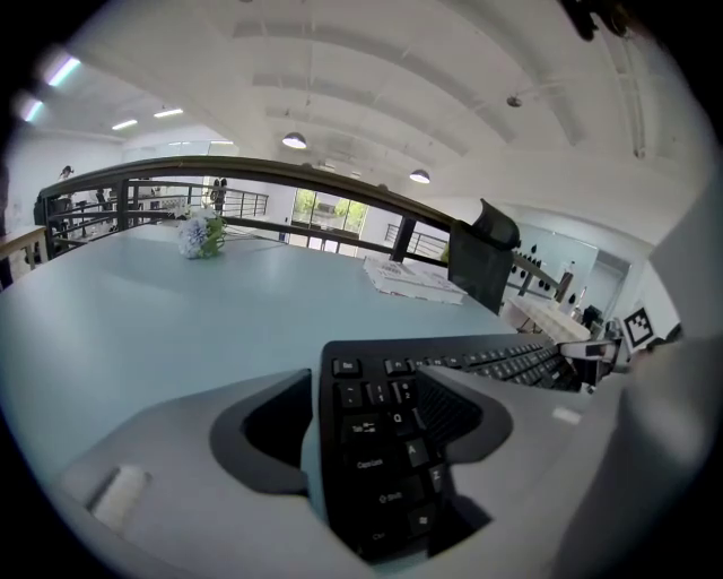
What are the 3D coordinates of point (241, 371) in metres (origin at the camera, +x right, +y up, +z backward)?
(-0.095, -0.067, -0.107)

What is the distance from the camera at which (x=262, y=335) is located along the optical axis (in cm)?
15.0

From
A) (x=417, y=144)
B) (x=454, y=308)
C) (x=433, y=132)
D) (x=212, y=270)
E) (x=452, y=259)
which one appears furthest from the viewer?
(x=417, y=144)

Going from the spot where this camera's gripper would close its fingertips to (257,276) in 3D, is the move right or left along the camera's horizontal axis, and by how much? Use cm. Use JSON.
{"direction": "left", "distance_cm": 18.4}

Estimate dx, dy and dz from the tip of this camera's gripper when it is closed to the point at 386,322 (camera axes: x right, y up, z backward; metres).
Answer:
(0.027, -0.001, -0.133)

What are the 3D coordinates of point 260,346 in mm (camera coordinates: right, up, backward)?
(-94, -56, -137)

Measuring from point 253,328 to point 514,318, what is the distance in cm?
159.2

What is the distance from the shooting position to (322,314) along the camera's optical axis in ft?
0.711

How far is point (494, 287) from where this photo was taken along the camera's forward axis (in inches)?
29.43

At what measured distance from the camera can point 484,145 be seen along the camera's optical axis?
254.8cm

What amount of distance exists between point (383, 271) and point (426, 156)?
4923 mm

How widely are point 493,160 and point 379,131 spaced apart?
8.715ft

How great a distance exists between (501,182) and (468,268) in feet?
12.071

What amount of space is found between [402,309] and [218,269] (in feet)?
1.071

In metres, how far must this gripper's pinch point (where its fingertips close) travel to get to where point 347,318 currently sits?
0.119

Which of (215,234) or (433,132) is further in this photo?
(433,132)

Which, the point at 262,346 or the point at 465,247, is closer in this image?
the point at 262,346

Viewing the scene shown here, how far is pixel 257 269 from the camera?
0.277 m

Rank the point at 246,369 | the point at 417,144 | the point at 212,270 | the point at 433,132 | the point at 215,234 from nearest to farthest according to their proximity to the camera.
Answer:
1. the point at 246,369
2. the point at 212,270
3. the point at 215,234
4. the point at 433,132
5. the point at 417,144

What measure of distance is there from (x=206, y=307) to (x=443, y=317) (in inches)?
14.91

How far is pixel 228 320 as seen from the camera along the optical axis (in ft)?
0.493

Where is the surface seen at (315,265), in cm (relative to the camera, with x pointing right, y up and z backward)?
(-11.1, 4.8, -38.7)

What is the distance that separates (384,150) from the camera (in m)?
3.820

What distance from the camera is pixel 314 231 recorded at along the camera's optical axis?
0.604 meters

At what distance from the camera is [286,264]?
33.9 cm
